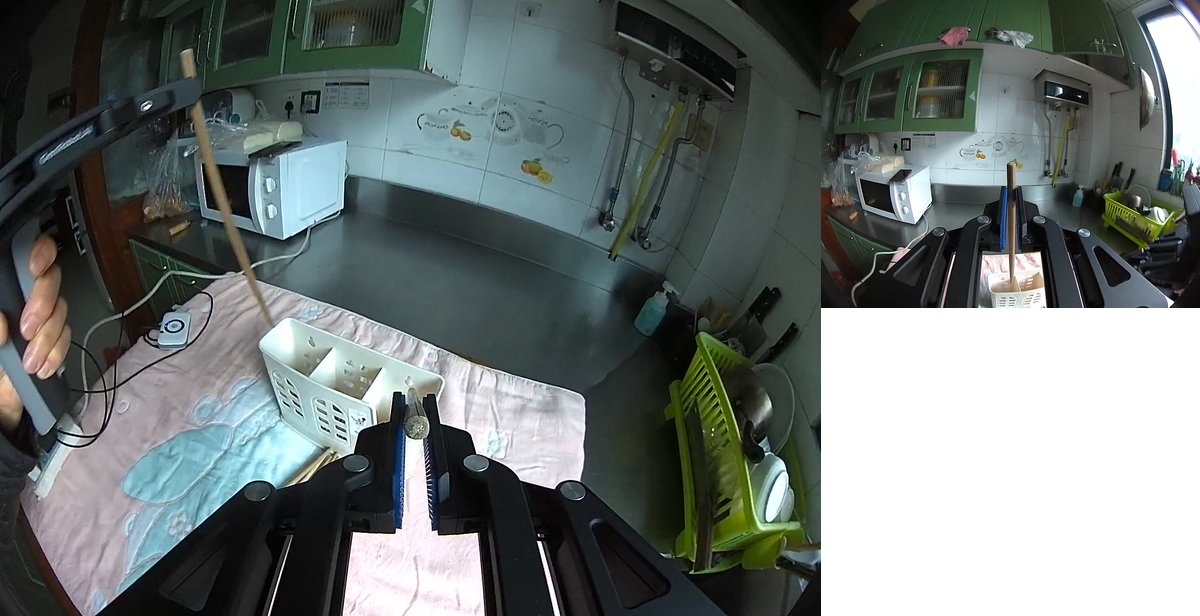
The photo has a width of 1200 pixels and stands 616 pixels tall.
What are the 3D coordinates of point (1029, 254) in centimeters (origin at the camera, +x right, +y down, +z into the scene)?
(6.7, 39.7, 47.4)

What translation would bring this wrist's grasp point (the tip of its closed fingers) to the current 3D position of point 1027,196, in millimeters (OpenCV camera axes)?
(117, 276, 905)

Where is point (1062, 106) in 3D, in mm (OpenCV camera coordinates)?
(364, -335, 972)

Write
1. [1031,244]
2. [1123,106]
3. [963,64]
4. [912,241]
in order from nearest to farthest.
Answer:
[1031,244] → [912,241] → [963,64] → [1123,106]

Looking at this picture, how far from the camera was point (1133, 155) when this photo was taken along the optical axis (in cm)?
75.9

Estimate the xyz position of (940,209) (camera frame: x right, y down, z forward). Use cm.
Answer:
(-44.8, 34.7, 78.2)

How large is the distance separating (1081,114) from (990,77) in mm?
739

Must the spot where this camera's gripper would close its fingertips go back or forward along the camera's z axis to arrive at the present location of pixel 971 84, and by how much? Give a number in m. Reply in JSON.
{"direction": "forward", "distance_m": 0.452}

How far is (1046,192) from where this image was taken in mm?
1063

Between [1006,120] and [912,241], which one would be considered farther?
[1006,120]

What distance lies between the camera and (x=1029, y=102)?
3.188ft

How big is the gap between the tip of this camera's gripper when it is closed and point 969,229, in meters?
0.07

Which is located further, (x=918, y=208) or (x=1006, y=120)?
(x=1006, y=120)

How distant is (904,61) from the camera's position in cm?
48.1

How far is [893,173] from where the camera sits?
1.833 feet

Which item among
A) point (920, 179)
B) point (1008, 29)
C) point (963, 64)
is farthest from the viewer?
point (920, 179)

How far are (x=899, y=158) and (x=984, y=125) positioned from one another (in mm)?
612

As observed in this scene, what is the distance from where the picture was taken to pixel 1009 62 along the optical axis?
705 millimetres

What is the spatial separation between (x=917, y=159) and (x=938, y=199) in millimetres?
312

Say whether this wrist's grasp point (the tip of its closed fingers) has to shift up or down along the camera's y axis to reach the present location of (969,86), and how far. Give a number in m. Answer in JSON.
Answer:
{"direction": "up", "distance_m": 0.330}

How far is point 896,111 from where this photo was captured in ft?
1.70

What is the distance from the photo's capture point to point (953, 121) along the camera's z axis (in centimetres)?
58.9

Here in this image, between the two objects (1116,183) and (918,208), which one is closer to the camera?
(918,208)

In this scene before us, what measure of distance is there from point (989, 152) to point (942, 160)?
12.79 inches

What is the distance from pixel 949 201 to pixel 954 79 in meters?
0.77

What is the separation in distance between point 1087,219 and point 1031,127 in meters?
0.72

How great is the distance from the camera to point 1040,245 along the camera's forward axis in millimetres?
62
